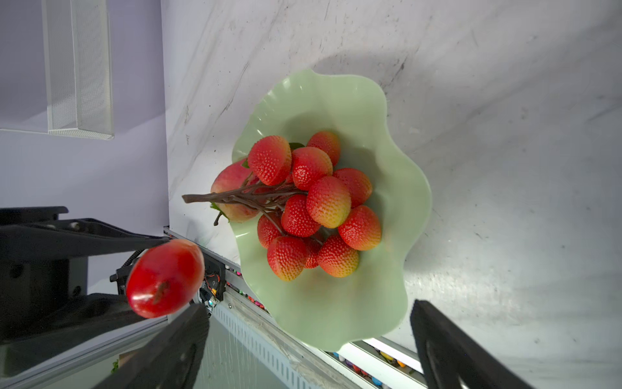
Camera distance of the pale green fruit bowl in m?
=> 0.191m
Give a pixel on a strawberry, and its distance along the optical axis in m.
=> [270, 161], 0.174m
